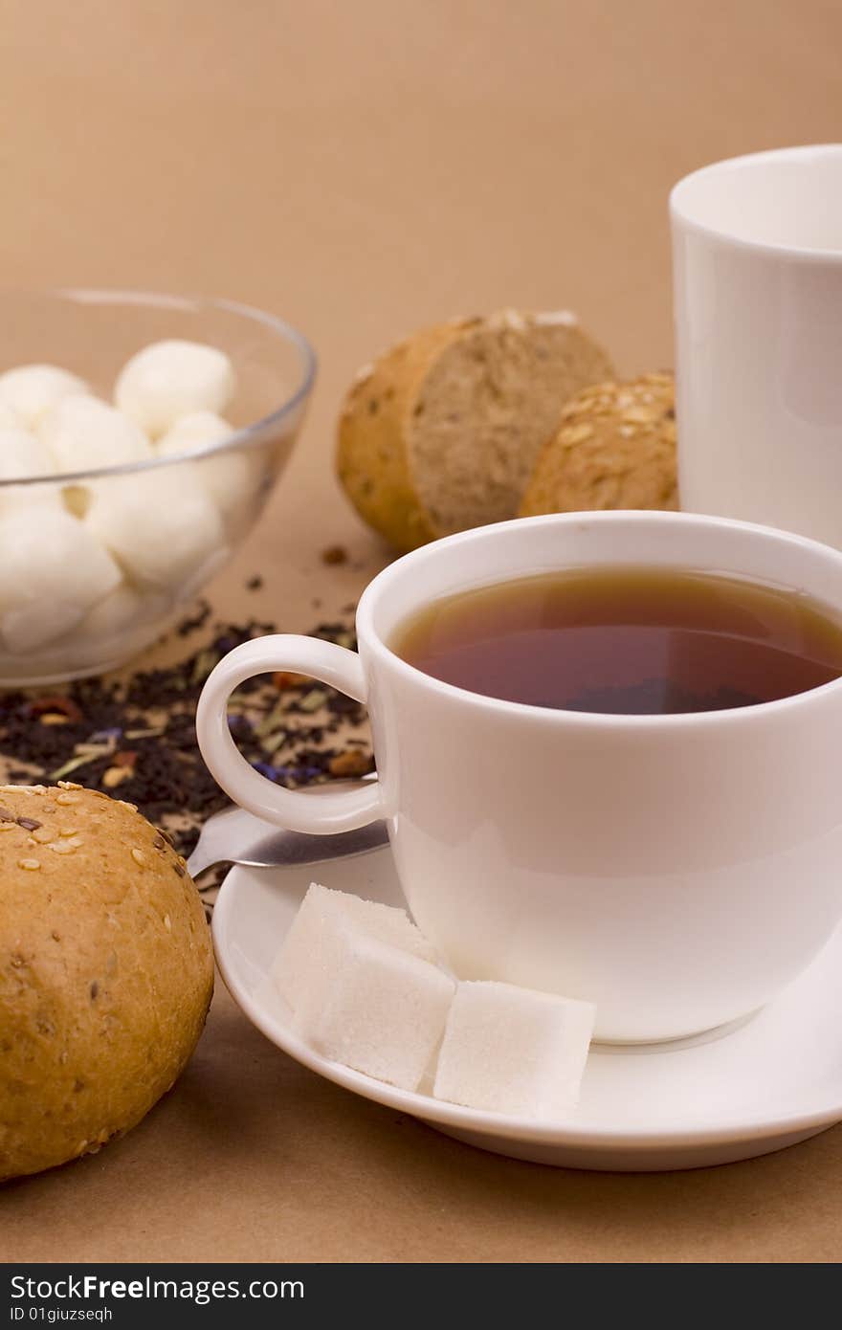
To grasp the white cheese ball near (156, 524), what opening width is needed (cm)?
It's about 2.7 cm across.

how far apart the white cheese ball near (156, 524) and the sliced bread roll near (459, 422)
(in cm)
Looks like 9.7 cm.

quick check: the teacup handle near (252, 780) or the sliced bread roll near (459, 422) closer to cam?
That would be the teacup handle.

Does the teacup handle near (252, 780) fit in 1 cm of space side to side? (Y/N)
N

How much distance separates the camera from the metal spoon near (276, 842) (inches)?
It's 17.6 in away.

